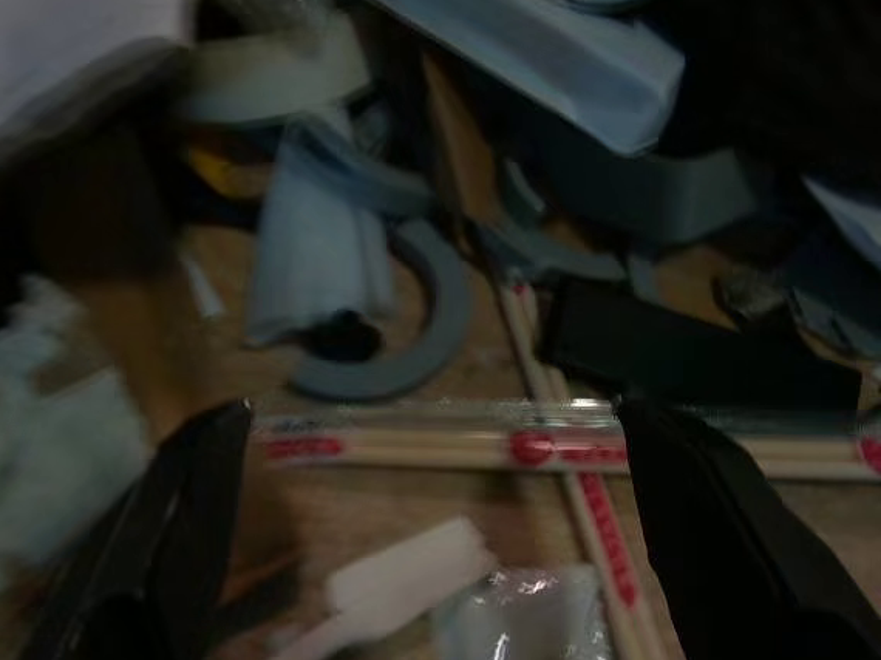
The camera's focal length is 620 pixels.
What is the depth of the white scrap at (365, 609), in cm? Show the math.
Actual span ≈ 1.6 cm
Edges: (339, 569), (384, 637)
Apparent span = √((384 - 339)² + (637 - 569)²) = 82 px
Depth = focal length · actual span / apparent span = 620 · 1.6 / 82 = 12.1 cm
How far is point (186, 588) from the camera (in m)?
0.072
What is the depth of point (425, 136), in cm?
18.0
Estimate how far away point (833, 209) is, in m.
0.168
